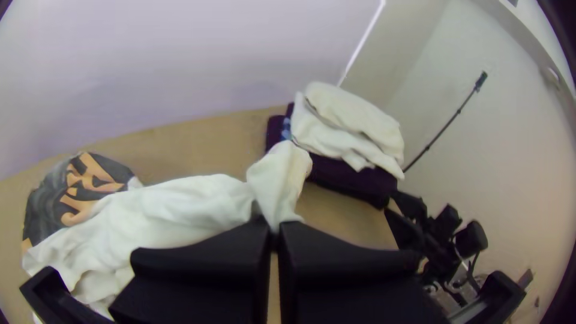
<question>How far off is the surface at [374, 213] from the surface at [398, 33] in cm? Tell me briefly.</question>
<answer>Close to 109.8 cm.</answer>
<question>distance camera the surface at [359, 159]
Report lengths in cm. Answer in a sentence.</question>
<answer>Its depth is about 43.3 cm.</answer>
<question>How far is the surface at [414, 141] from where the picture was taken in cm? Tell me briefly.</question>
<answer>Maybe 152.4 cm.</answer>
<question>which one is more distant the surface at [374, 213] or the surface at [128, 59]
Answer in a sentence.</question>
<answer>The surface at [374, 213] is more distant.</answer>
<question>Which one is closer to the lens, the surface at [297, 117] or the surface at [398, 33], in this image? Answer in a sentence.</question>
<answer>The surface at [297, 117] is in front.</answer>
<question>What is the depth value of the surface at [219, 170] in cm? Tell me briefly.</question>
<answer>Somewhere near 44.3 cm.</answer>
